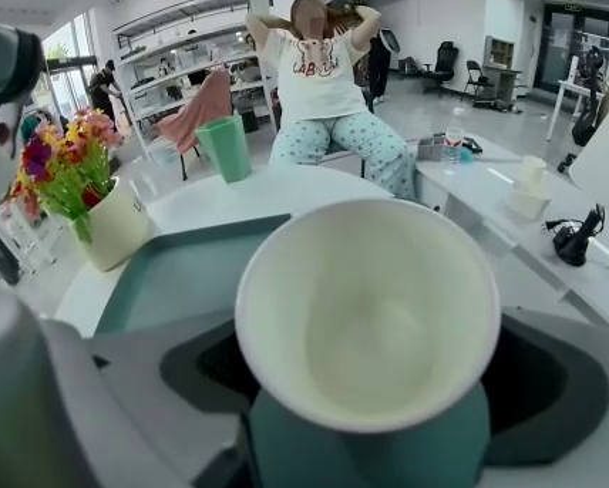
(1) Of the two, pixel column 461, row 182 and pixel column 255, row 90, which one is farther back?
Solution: pixel column 255, row 90
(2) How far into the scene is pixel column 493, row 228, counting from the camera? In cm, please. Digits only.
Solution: 45.3
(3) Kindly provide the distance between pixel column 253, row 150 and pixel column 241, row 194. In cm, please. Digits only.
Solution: 234.3
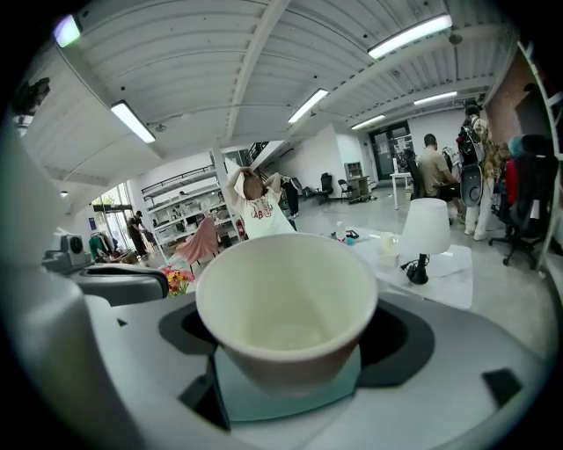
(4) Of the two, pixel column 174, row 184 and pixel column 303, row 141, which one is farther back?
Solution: pixel column 303, row 141
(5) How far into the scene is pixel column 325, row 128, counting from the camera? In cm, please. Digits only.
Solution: 403.2
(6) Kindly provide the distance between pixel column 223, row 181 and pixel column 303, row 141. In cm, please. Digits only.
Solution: 371.0
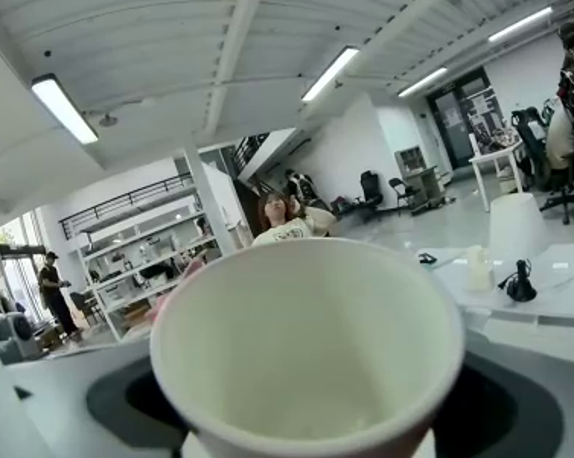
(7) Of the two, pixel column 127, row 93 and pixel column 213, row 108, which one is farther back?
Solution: pixel column 213, row 108
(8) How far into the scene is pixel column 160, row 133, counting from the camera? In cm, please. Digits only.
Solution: 340.8
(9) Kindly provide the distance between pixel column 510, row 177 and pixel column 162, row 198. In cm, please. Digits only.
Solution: 549.2
